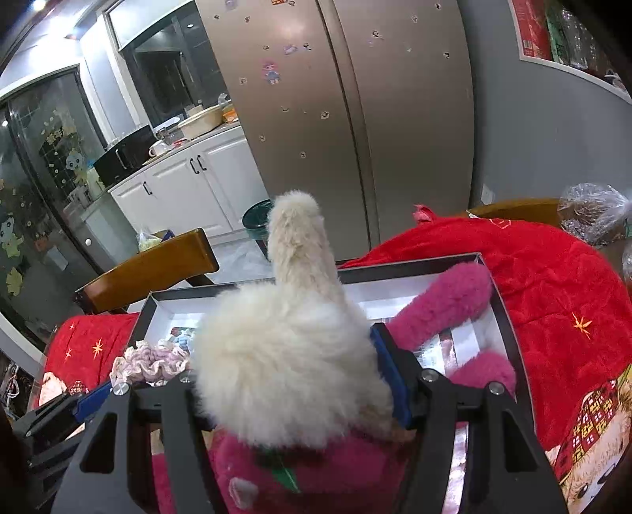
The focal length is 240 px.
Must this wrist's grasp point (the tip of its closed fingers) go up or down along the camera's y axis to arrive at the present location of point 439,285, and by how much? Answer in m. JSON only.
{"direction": "up", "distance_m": 0.023}

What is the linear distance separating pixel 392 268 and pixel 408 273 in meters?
0.013

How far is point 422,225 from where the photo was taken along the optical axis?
0.186 meters

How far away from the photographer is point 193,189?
1.372 m

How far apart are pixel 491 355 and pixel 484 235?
0.115m

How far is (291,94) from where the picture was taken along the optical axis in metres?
0.665

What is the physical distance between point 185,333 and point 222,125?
1.386 metres

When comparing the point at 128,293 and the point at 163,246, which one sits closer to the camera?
the point at 163,246

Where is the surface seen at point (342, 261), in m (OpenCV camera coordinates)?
(0.164, -0.014, 1.212)

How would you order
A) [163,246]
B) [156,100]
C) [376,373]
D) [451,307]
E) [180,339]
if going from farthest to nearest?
1. [156,100]
2. [163,246]
3. [180,339]
4. [451,307]
5. [376,373]

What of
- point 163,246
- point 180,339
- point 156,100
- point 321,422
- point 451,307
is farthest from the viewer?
point 156,100

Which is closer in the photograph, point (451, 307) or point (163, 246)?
point (451, 307)

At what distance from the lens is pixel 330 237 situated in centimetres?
110.6

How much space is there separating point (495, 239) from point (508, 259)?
0.024m

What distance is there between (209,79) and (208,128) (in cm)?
48.2

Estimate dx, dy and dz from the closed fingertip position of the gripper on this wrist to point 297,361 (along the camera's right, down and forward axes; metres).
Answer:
(-0.005, -0.008, -0.061)

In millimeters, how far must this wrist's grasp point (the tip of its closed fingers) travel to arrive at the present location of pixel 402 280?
81

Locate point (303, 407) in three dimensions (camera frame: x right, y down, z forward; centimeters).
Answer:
(-0.2, 4.2, 6.4)

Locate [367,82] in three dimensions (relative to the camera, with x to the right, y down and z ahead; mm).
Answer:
(189, -588, 609)

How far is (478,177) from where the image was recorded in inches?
32.06

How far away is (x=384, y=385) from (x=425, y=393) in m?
0.016

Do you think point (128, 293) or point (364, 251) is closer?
point (128, 293)

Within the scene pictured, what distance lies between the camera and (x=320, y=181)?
2.975 feet

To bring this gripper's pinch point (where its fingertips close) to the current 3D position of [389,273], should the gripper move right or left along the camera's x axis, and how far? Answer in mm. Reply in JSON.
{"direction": "right", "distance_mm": 56}

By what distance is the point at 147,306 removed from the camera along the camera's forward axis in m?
0.212

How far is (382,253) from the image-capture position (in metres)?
0.198

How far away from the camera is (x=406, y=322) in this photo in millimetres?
138
